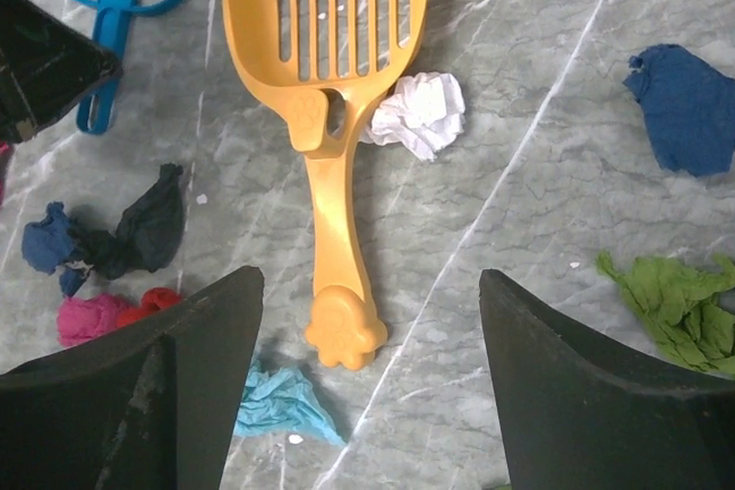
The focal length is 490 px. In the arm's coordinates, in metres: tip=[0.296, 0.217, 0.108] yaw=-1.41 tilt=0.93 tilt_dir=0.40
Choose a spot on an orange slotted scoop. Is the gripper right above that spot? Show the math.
Orange slotted scoop: at (289, 48)
Going straight down, the gripper lands at: (438, 258)
Gap right in the picture ≈ -0.081 m
Gap up in the picture ≈ 0.112 m
Picture right, in the arm's axes = (cos(yaw), sin(yaw)) = (cos(-1.41), sin(-1.41)) = (0.160, -0.987)
Picture up, in the arm's axes = (-sin(yaw), cos(yaw)) = (0.987, 0.160)
Move = gap right * picture right + gap up * picture up = -0.081 * (0.160, -0.987) + 0.112 * (0.987, 0.160) = (0.098, 0.098) m
Target = tip + move = (0.296, 0.217) + (0.098, 0.098) = (0.394, 0.315) m
Length of the move = sqrt(0.098^2 + 0.098^2) = 0.139 m
Lined up (within 0.02 m)? 0.139 >= 0.02, so no
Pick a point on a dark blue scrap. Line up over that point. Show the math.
Dark blue scrap: at (693, 100)
Going straight down, the gripper lands at: (438, 258)
Gap right in the picture ≈ 0.107 m
Gap up in the picture ≈ 0.064 m
Picture right, in the arm's axes = (cos(yaw), sin(yaw)) = (cos(-1.41), sin(-1.41)) = (0.160, -0.987)
Picture up, in the arm's axes = (-sin(yaw), cos(yaw)) = (0.987, 0.160)
Move = gap right * picture right + gap up * picture up = 0.107 * (0.160, -0.987) + 0.064 * (0.987, 0.160) = (0.080, -0.095) m
Target = tip + move = (0.296, 0.217) + (0.080, -0.095) = (0.376, 0.122) m
Length of the move = sqrt(0.080^2 + (-0.095)^2) = 0.124 m
Already lined up (within 0.02 m)? 0.124 >= 0.02, so no
